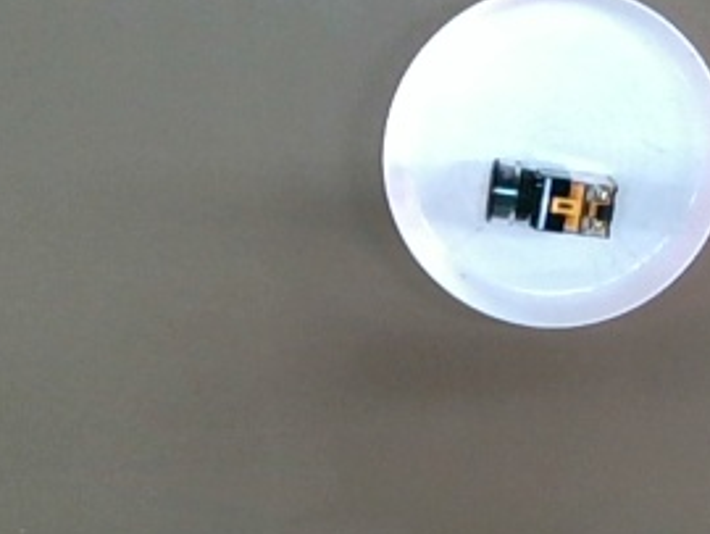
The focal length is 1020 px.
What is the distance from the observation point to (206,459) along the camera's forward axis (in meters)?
0.62

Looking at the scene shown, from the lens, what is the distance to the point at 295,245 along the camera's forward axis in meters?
0.58

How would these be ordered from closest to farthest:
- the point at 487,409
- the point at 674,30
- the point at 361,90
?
the point at 674,30
the point at 361,90
the point at 487,409

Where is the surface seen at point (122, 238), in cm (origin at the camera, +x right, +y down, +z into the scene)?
(-12.7, -1.6, 58.9)

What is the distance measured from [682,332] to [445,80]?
198 millimetres

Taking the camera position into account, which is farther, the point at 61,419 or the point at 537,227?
the point at 61,419

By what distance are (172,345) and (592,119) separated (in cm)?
27.0

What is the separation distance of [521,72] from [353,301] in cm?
15.9

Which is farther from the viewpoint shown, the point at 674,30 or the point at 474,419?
the point at 474,419

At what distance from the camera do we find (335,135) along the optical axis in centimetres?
56.2

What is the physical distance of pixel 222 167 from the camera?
57.3cm

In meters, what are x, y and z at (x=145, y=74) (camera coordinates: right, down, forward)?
(-0.110, -0.103, 0.564)

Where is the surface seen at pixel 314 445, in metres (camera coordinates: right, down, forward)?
(-0.022, 0.105, 0.609)

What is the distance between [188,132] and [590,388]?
268mm

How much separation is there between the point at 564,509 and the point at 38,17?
0.41 metres

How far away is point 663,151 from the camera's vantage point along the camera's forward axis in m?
0.54

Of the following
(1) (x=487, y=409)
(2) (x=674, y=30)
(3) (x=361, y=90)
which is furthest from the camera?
(1) (x=487, y=409)

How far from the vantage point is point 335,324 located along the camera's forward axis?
589mm

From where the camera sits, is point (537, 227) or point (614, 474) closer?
point (537, 227)

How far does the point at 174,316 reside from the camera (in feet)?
1.96

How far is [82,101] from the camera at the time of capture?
57.1 cm

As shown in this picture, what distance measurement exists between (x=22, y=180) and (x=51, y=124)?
0.116 ft

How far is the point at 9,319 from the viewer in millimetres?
608
